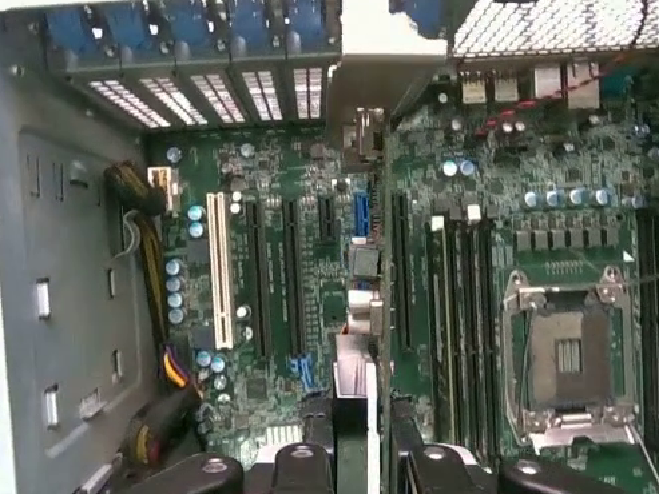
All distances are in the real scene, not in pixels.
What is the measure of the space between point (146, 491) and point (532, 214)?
10.61 inches

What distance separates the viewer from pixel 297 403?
0.992 feet

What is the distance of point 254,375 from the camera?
0.30 m

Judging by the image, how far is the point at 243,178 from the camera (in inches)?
11.86

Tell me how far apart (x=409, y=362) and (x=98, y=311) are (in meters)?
0.17

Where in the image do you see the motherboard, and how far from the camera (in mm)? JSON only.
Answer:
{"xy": [300, 275], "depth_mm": 297}

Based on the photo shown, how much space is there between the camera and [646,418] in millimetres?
307

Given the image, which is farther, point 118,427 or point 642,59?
point 642,59

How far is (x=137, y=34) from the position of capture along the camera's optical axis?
181mm

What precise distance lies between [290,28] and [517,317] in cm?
20.7

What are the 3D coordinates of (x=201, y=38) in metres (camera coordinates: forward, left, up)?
(0.186, 0.046, 0.074)

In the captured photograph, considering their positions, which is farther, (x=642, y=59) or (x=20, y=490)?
(x=642, y=59)

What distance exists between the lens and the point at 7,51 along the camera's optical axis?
16.8 cm

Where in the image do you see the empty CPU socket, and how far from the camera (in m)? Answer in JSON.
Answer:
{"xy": [567, 355], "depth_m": 0.307}

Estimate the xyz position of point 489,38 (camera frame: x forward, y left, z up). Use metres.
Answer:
(0.239, -0.073, 0.095)

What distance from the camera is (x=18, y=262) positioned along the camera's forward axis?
0.552ft

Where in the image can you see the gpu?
[356, 463]

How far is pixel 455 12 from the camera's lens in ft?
0.64

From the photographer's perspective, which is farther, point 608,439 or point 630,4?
point 608,439

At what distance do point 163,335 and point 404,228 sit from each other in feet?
0.49
